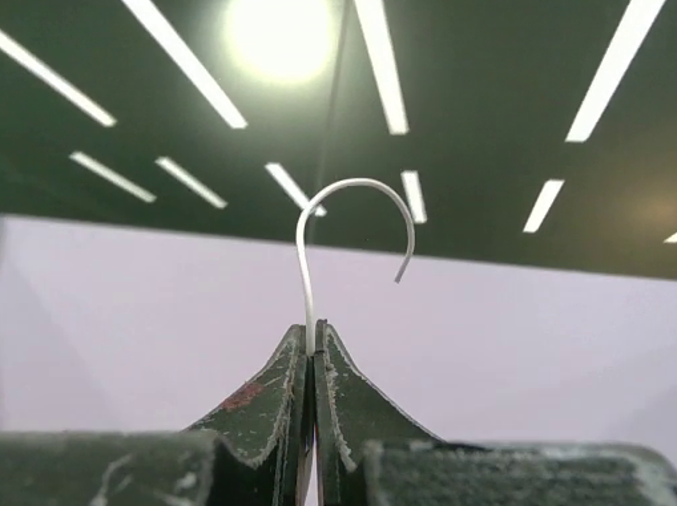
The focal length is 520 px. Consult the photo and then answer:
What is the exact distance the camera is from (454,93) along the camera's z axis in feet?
7.934

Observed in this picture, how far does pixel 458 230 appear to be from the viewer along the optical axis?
3.775 metres

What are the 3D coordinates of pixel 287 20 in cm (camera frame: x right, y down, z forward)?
(-20.3, -93.3, 209.8)

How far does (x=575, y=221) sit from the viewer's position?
3.277 meters

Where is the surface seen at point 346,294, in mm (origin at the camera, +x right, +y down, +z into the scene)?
(11, 60, 752)

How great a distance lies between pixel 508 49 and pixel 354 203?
1.725 metres

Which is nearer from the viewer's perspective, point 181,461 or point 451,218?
point 181,461

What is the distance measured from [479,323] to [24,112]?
319.9 centimetres

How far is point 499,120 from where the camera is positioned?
2.529 meters

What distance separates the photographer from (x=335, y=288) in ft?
2.485

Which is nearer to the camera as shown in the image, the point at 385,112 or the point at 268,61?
the point at 268,61

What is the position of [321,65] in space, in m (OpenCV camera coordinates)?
(-0.076, -0.823, 2.304)

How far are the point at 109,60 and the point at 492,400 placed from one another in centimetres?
254.0

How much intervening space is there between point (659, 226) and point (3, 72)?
12.288 ft

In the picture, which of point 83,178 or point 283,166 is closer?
point 283,166

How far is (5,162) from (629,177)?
13.019 ft

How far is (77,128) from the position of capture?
3.098 m

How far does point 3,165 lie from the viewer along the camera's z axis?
144.13 inches

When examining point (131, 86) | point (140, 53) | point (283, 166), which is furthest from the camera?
point (283, 166)

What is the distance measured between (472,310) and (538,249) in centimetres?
329.2

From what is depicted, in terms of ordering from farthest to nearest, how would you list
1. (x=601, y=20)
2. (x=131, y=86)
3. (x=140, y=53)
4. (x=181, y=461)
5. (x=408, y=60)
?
(x=131, y=86)
(x=140, y=53)
(x=408, y=60)
(x=601, y=20)
(x=181, y=461)

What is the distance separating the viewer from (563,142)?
2575 millimetres

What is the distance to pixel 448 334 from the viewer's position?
0.706 meters
